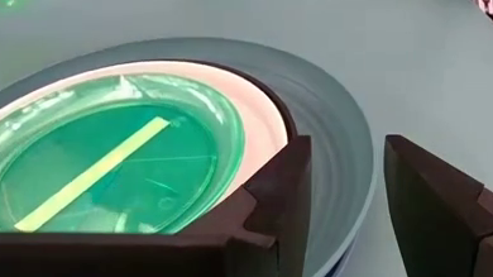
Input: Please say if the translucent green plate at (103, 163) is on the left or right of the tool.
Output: Left
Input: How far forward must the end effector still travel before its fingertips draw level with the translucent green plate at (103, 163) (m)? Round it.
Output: 0.11 meters
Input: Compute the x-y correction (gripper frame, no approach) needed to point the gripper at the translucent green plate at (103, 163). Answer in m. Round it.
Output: Left by 0.13 meters, then down by 0.07 meters
